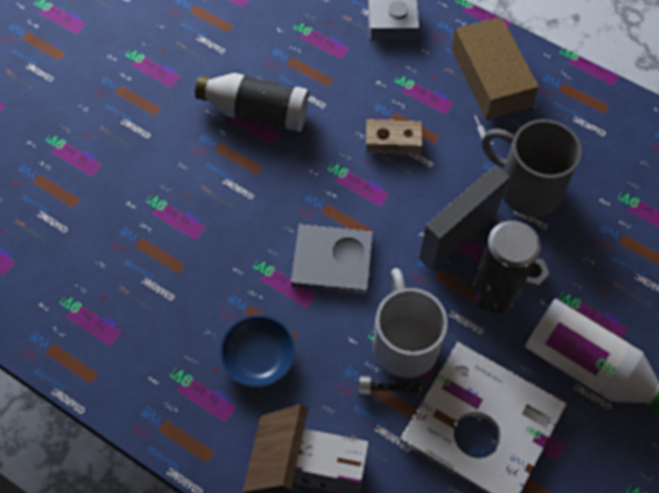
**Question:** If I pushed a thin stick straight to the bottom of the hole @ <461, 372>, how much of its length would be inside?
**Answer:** Approximately 4 mm.

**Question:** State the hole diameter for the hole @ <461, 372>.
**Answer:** Approximately 18 mm.

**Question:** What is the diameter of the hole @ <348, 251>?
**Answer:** Approximately 38 mm.

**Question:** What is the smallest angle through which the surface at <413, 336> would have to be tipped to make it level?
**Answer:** Approximately 0 deg.

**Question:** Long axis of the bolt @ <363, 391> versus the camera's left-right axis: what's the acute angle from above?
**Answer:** Approximately 1 deg.

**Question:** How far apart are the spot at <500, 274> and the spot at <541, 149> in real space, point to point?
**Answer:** Approximately 222 mm.

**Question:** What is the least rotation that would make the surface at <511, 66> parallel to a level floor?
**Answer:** Approximately 0 deg.

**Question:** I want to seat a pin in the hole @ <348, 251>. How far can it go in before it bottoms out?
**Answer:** Approximately 6 mm.

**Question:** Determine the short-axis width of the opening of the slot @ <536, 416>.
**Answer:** Approximately 14 mm.

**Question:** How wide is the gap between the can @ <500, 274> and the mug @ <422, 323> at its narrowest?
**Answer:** Approximately 59 mm.

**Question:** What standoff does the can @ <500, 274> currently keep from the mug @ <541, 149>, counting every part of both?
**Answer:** Approximately 85 mm.

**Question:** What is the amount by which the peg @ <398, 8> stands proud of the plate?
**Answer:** Approximately 7 mm.

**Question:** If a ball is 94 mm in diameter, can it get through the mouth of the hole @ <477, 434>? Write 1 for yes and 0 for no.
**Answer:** 0

